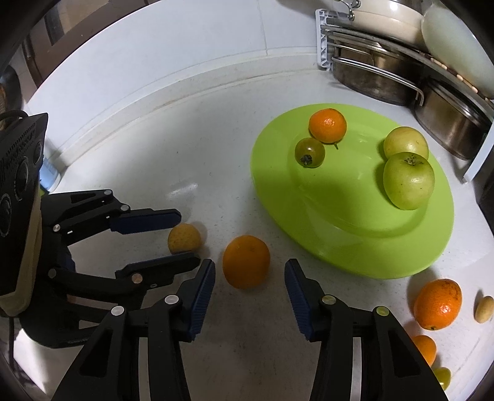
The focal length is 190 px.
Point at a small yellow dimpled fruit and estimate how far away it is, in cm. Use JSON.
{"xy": [184, 237], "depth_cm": 13.4}
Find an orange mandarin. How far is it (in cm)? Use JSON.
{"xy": [327, 124], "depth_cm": 16.2}
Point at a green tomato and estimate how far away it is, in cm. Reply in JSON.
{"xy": [309, 152], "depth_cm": 15.3}
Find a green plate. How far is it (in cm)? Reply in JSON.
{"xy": [354, 246], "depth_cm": 11.6}
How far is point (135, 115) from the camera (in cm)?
32.4
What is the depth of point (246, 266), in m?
0.111
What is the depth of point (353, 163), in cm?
16.7
